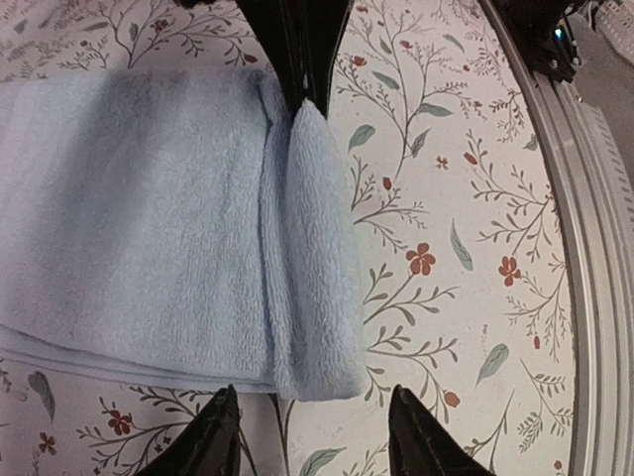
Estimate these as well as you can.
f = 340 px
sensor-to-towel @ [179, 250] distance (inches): 6.0
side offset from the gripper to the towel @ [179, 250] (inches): left by 2.5
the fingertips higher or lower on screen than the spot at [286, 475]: higher
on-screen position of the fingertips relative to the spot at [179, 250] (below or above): below
